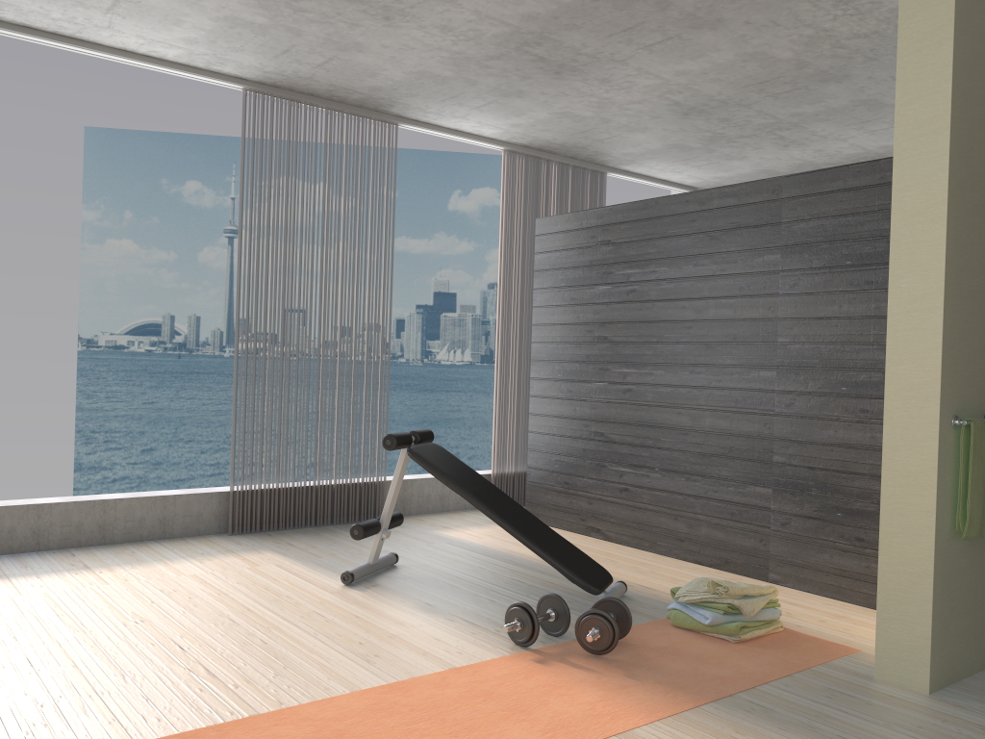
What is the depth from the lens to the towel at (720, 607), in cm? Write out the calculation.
Opposite edges: (670, 593), (776, 602)
Actual size across the line of sight ≈ 46.3 cm
Size in pixels = √((776 − 670)² + (602 − 593)²) = 106 px
Focal length ≈ 850 px
Depth = focal length × actual size / size in pixels = 850 × 46.3 / 106 = 371.3 cm
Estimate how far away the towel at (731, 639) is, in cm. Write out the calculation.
Opposite edges: (671, 624), (782, 623)
Actual size across the line of sight ≈ 47.9 cm
Size in pixels = √((782 − 671)² + (624 − 623)²) = 111 px
Depth = focal length × actual size / size in pixels = 850 × 47.9 / 111 = 366.8 cm
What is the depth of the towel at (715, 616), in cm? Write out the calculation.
Opposite edges: (667, 609), (780, 616)
Actual size across the line of sight ≈ 49.2 cm
Size in pixels = √((780 − 667)² + (616 − 609)²) = 113 px
Depth = focal length × actual size / size in pixels = 850 × 49.2 / 113 = 370.1 cm
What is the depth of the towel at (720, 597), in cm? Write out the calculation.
Opposite edges: (671, 589), (775, 601)
Actual size across the line of sight ≈ 45.5 cm
Size in pixels = √((775 − 671)² + (601 − 589)²) = 105 px
Depth = focal length × actual size / size in pixels = 850 × 45.5 / 105 = 368.3 cm
